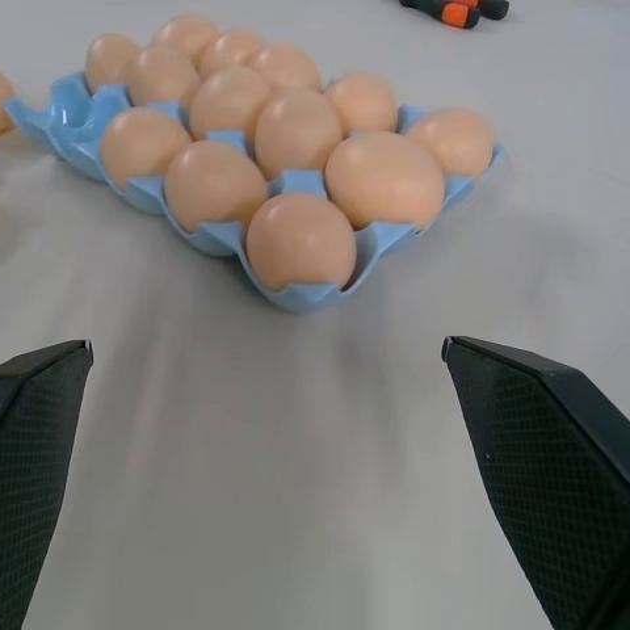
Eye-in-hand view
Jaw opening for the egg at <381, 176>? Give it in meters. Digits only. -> 0.047
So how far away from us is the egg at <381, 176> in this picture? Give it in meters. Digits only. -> 0.206
